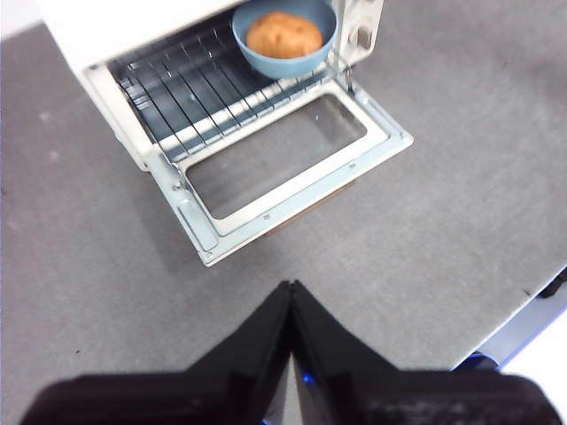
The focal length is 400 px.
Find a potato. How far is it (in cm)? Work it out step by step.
Position in the image: (280, 34)
Opposite edges: (249, 29), (322, 43)
Apparent size = sqrt((322 - 249)^2 + (43 - 29)^2) = 74 px
Real size ≈ 8.8 cm
Depth = focal length * real size / apparent size = 400 * 8.8 / 74 = 47.6 cm
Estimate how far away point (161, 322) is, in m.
0.452
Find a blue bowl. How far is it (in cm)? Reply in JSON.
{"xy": [306, 62], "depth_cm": 46.8}
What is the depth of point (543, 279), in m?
0.463
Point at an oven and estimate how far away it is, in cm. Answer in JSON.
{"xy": [162, 68], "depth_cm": 54.6}
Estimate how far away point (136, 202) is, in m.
0.517
